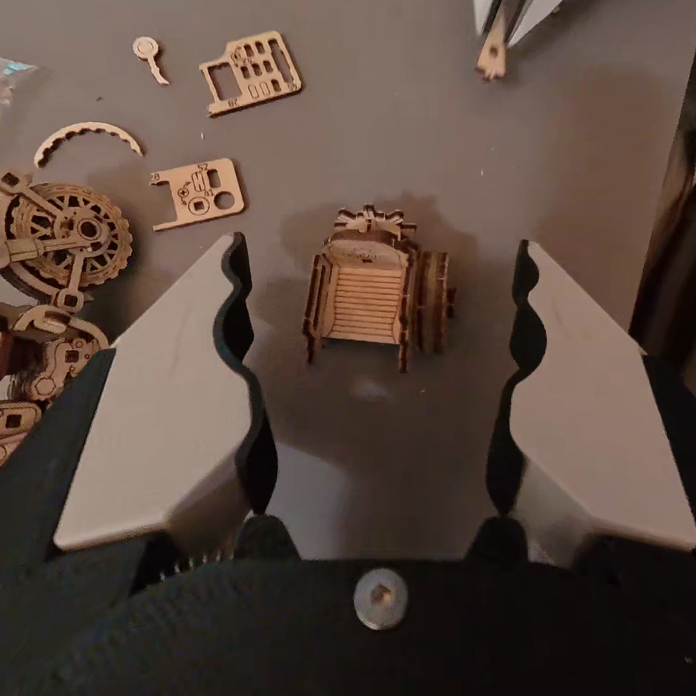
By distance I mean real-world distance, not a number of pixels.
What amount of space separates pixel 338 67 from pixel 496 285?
111 millimetres

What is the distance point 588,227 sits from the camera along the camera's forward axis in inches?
6.95

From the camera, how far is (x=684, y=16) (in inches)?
7.35

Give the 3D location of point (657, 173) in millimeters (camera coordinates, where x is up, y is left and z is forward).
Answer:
(77, -136, 180)

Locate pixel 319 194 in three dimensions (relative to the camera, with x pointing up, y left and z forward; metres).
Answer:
(0.061, 0.010, 0.173)

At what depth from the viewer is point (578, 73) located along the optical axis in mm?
182

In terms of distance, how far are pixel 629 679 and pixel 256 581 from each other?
0.039 meters

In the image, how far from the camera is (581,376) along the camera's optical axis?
0.082 meters

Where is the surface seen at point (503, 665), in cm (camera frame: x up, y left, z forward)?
(-3.0, -1.6, 4.9)

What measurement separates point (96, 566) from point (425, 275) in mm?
106

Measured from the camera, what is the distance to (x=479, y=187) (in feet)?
0.577

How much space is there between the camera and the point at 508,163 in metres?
0.177

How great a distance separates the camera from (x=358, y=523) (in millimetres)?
165

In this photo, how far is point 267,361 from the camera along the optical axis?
0.167 meters

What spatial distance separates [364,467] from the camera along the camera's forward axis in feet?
0.545

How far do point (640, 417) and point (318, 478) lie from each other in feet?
0.366
